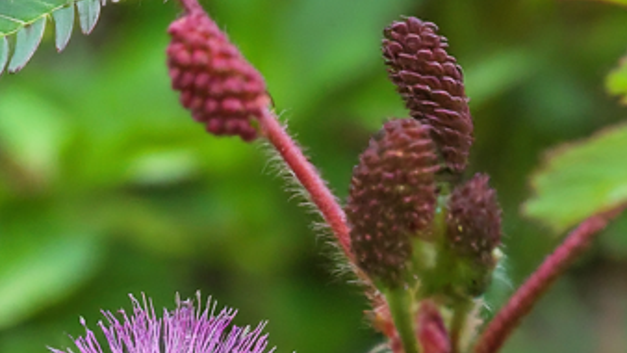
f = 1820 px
how long is the flower bud at pixel (392, 199)
I need it in metres. Roughly is fine.
about 0.01 metres

How far away from the viewer does the flower bud at pixel (392, 199) sit? I need it in metres. Roughly is fine.
about 0.11 metres

